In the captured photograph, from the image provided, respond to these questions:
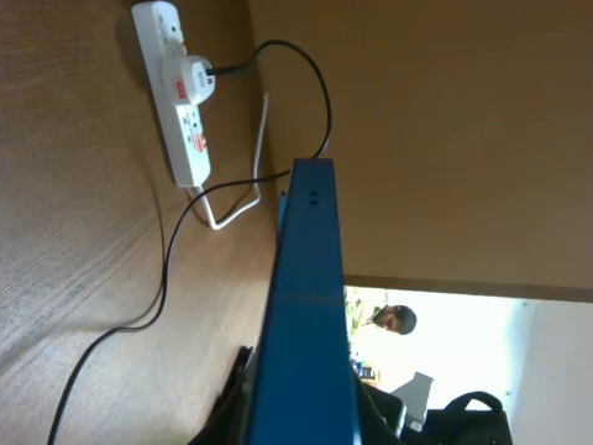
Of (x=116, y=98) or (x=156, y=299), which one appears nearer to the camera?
(x=116, y=98)

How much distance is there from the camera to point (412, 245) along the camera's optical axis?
906 mm

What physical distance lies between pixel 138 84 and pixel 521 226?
2.486 feet

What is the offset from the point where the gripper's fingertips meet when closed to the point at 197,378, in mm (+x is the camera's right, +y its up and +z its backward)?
(-137, -179, -454)

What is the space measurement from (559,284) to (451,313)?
7.711 ft

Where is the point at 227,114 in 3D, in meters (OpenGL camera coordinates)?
(-0.112, 0.177, -0.662)

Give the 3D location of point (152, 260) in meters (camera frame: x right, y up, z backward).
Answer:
(-0.159, -0.042, -0.451)

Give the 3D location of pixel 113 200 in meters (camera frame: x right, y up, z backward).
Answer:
(-0.176, 0.021, -0.390)

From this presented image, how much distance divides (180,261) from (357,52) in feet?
1.662

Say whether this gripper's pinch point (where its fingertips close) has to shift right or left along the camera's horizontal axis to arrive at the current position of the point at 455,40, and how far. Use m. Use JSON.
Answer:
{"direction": "right", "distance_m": 0.277}

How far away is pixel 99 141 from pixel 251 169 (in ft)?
1.351

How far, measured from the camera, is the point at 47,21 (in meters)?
0.318

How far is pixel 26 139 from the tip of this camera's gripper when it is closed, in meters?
0.301

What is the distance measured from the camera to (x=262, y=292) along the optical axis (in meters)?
0.838

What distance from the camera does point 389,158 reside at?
2.690 feet

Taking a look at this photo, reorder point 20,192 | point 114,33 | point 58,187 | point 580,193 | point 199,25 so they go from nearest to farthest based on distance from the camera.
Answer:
point 20,192 → point 58,187 → point 114,33 → point 199,25 → point 580,193

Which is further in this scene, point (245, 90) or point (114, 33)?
point (245, 90)

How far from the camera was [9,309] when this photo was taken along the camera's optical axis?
11.13 inches

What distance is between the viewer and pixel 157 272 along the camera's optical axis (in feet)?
1.513

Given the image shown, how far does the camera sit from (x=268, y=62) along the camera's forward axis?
0.802m

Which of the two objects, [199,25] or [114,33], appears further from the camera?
[199,25]

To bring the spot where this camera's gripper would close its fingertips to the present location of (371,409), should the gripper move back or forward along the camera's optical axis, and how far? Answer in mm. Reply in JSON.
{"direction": "back", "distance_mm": 22}

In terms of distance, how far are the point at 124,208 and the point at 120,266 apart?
58 millimetres

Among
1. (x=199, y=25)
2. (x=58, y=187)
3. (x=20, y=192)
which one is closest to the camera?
(x=20, y=192)

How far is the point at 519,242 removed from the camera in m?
0.831

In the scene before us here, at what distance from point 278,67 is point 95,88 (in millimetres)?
492

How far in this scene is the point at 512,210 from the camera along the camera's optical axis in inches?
31.61
